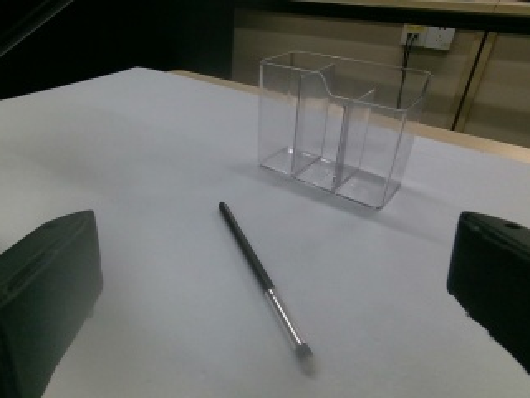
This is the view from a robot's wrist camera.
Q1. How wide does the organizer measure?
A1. 12.9 centimetres.

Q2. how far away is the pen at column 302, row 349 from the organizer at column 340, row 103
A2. 18.0 centimetres.

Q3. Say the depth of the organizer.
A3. 27.4 centimetres.

